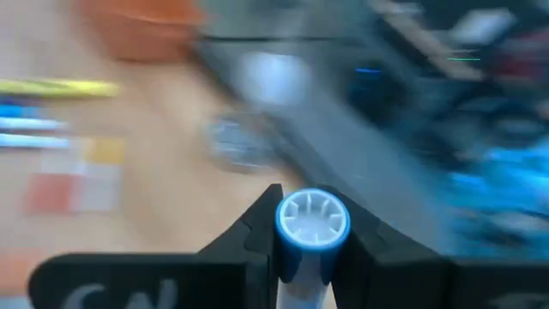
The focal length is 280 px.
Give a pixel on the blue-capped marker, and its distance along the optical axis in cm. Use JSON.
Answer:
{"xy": [310, 230], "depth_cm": 7.2}

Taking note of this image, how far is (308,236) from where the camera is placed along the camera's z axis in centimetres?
7.1

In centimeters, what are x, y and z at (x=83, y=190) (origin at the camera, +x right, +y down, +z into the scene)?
(-18.5, 3.5, 27.3)

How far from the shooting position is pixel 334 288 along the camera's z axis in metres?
0.084

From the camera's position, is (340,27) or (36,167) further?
(340,27)

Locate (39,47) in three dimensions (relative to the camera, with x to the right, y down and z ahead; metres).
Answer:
(-0.294, -0.135, 0.349)

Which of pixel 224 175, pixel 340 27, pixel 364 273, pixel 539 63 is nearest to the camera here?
pixel 364 273

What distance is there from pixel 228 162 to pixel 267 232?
30.7 centimetres

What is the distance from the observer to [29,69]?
323mm

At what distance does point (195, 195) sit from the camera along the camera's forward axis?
1.092 feet

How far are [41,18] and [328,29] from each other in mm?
2179

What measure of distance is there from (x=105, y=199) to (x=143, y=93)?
17.3cm

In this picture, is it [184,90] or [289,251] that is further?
[184,90]

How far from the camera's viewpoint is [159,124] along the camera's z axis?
373 mm

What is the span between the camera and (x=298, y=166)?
1.440 ft

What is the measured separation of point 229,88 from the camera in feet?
1.632

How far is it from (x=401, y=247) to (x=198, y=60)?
19.99 inches

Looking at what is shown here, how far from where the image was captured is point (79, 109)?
0.325 m
